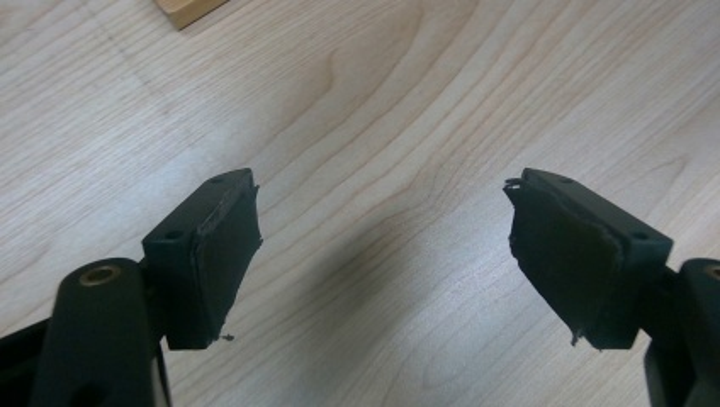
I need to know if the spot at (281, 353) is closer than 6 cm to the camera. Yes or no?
No.

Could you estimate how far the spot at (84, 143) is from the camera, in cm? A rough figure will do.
Approximately 14 cm.

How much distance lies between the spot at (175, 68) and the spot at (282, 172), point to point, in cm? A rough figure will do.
Approximately 6 cm.

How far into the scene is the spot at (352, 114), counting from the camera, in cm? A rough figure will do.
Approximately 16 cm.

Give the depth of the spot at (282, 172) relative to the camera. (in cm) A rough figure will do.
Approximately 15 cm.

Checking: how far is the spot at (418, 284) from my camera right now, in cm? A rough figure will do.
Approximately 15 cm.

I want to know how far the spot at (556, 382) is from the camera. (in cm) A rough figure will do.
Approximately 14 cm.

